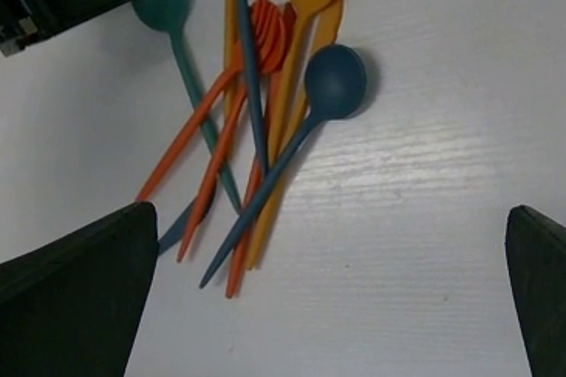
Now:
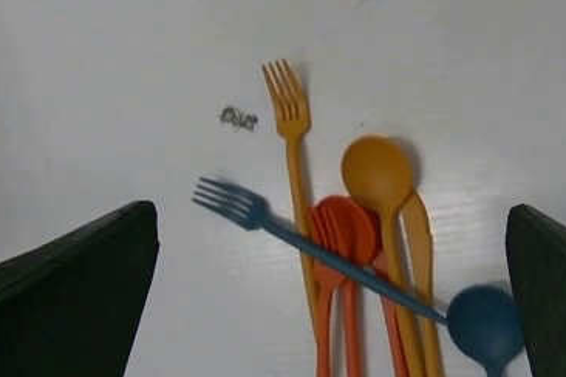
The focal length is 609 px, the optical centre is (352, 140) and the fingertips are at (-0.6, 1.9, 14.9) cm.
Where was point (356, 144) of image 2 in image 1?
out of view
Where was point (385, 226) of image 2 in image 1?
[299, 23]
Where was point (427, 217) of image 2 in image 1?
[341, 16]
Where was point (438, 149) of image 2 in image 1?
out of view
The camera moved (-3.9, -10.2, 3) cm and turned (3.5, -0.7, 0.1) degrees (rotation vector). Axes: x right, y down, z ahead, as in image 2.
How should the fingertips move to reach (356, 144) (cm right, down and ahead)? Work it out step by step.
In image 1: out of view, so can't triangulate
Estimated depth ~ 34.2 cm
Right of the camera = (x - centre x) * depth / focal length = (356 - 352) * 34.2 / 609 = 0.2 cm
Down from the camera = (y - centre y) * depth / focal length = (144 - 140) * 34.2 / 609 = 0.2 cm
Offset = (right, down, depth) - fingertips = (0.2, 0.2, 34.2) - (-0.6, 1.9, 14.9) = (0.8, -1.7, 19.3) cm
Between the fingers? no
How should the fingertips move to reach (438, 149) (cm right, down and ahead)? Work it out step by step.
In image 1: out of view, so can't triangulate
Estimated depth ~ 33.9 cm
Right of the camera = (x - centre x) * depth / focal length = (438 - 352) * 33.9 / 609 = 4.8 cm
Down from the camera = (y - centre y) * depth / focal length = (149 - 140) * 33.9 / 609 = 0.5 cm
Offset = (right, down, depth) - fingertips = (4.8, 0.5, 33.9) - (-0.6, 1.9, 14.9) = (5.4, -1.4, 19.0) cm
Between the fingers? no
